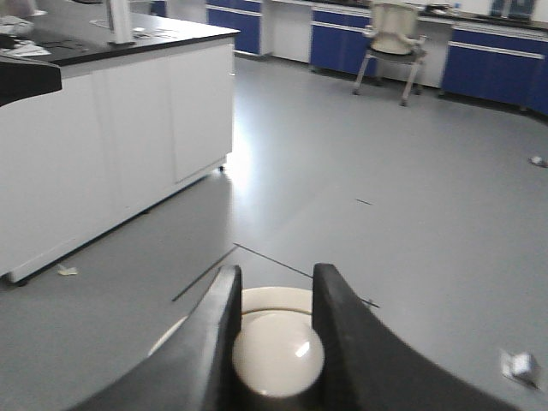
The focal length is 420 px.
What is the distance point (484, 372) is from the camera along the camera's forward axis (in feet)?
4.470

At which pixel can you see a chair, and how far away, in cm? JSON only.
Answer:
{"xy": [394, 35], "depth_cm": 384.2}

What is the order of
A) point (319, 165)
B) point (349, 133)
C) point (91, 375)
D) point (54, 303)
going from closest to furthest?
point (91, 375), point (54, 303), point (319, 165), point (349, 133)

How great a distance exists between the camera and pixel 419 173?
2.666 m

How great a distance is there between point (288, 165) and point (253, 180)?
0.313 m

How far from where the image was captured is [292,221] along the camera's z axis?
6.818ft

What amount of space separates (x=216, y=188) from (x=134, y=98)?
2.351ft

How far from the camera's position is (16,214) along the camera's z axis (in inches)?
58.27

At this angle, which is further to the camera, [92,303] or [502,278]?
[502,278]

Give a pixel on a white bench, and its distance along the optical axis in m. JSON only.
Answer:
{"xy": [129, 138], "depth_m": 1.808}

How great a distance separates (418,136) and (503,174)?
0.706 m

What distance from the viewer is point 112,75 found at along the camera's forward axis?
163.5cm

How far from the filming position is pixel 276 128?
3.201 meters

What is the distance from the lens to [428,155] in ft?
9.656

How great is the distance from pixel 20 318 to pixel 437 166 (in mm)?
2418

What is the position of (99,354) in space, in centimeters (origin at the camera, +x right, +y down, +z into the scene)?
(-53.5, 51.0, 132.8)

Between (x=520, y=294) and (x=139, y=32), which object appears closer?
(x=520, y=294)

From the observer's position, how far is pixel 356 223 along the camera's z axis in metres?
2.103

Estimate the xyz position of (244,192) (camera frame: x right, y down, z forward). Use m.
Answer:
(-0.150, 0.009, 2.304)
